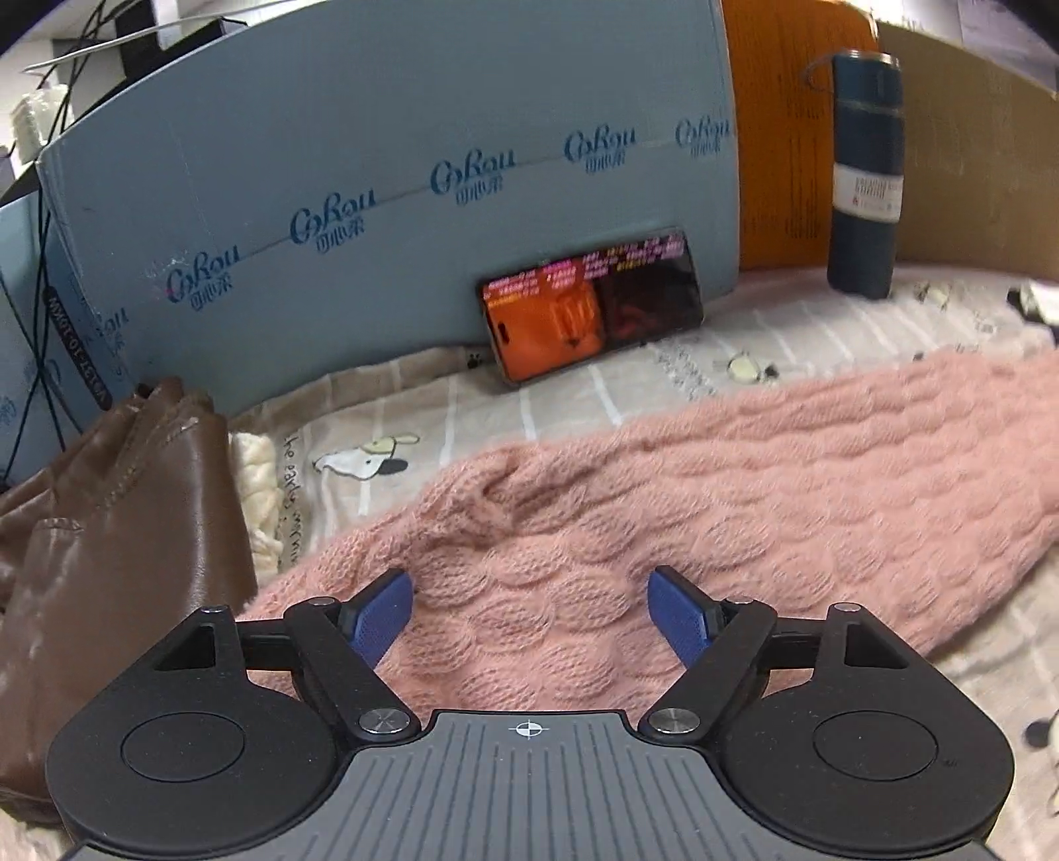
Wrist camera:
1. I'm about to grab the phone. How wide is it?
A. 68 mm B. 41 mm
A.
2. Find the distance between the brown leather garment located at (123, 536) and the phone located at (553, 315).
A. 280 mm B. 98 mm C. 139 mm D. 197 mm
A.
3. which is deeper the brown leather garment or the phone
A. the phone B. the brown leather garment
A.
